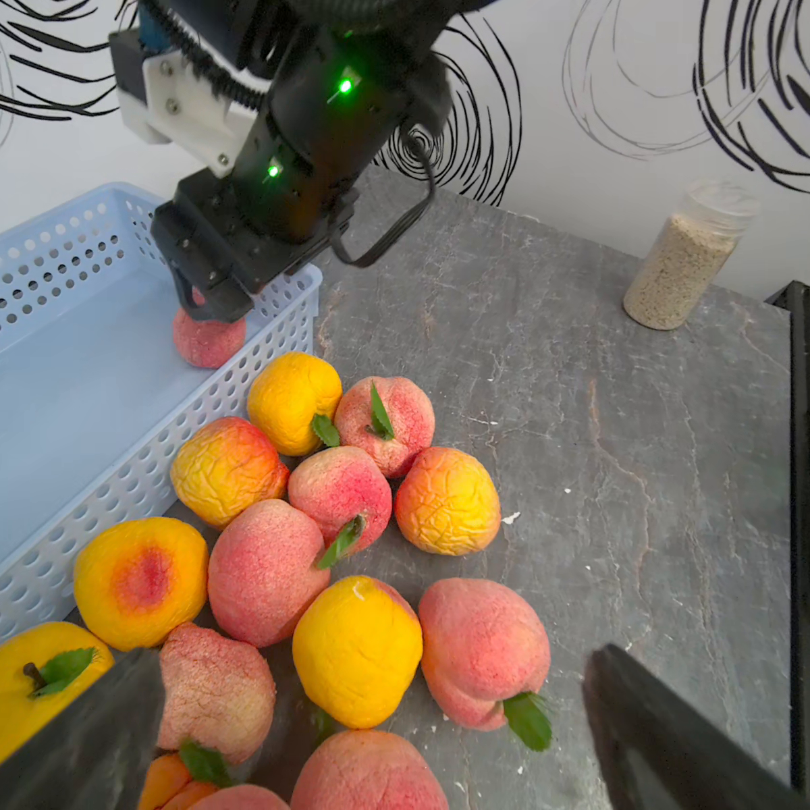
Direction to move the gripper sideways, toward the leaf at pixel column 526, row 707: right.
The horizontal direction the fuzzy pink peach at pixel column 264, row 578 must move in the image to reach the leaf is right.
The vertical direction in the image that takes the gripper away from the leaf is up.
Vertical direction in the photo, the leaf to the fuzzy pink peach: up.
